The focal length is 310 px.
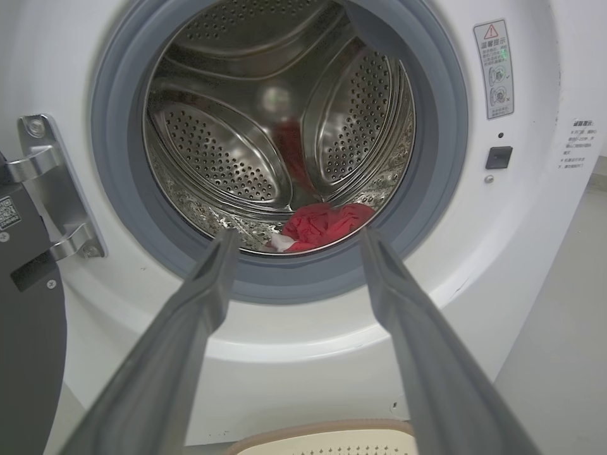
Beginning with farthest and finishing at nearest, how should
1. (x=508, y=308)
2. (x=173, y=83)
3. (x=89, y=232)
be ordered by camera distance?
1. (x=173, y=83)
2. (x=508, y=308)
3. (x=89, y=232)

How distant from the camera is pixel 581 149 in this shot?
11.10 inches

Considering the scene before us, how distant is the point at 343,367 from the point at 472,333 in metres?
0.18

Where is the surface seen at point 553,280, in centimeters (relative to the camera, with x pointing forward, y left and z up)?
(81.7, -67.0, -14.4)

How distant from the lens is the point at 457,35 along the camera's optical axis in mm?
241

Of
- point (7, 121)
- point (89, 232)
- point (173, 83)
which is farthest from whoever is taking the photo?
point (173, 83)

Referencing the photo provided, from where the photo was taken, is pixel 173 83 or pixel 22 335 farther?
pixel 173 83

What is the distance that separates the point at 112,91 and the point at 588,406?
33.68 inches

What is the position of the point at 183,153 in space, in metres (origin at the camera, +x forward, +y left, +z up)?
(0.662, 0.258, 0.159)

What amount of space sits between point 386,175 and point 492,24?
16.34 inches

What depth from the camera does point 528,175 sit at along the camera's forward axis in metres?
0.30

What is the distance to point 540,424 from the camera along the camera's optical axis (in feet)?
1.73

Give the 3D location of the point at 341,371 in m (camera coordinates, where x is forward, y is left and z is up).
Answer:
(0.426, -0.051, -0.196)

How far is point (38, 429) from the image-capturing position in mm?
258

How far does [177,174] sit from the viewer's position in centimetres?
64.7

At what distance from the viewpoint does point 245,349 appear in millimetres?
401

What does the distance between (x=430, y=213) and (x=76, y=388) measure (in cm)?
49.1

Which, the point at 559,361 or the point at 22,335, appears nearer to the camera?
the point at 22,335

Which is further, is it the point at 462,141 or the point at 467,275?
the point at 467,275

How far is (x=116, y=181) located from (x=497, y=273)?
412 millimetres

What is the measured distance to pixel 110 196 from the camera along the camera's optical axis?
0.945ft

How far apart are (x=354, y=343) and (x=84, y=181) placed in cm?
35.1

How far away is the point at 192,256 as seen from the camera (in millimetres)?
339
